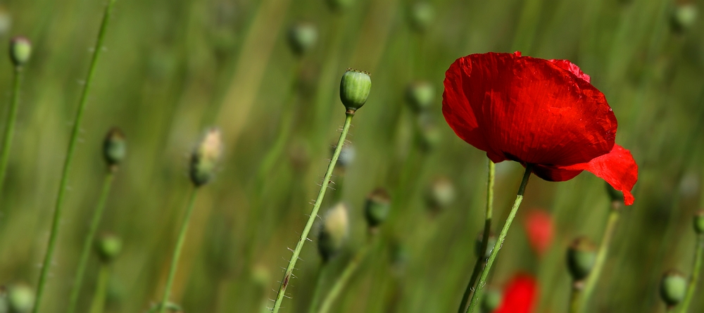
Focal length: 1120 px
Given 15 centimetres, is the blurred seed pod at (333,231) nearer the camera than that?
No.
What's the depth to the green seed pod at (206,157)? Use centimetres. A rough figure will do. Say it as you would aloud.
Thirty-four centimetres.
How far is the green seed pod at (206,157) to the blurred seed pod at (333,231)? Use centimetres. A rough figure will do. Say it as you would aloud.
Five centimetres.
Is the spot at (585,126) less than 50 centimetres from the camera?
Yes.
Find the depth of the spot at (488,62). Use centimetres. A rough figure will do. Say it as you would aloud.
Twenty-seven centimetres.
